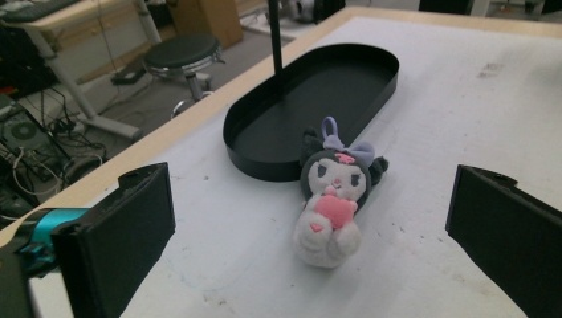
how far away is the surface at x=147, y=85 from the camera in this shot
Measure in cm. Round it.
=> 188
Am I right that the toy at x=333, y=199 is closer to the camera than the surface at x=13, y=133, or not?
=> Yes
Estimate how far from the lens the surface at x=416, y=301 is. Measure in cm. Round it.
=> 21
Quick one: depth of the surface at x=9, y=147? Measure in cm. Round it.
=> 119
